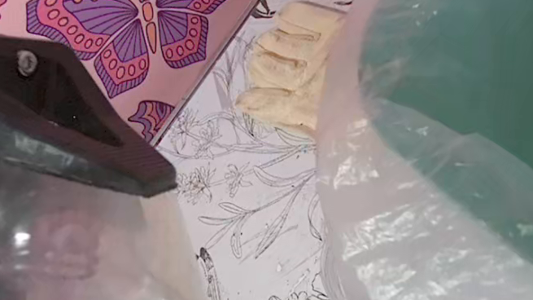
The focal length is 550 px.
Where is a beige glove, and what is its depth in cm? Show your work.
Pixel: (286, 63)
Edges: (273, 124), (304, 2)
Apparent span = √((304 - 273)² + (124 - 2)²) = 126 px
Actual span ≈ 13.9 cm
Distance = focal length · actual span / apparent span = 550 · 13.9 / 126 = 60.7 cm
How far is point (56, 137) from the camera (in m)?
0.126
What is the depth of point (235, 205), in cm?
57.3
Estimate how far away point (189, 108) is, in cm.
70.1
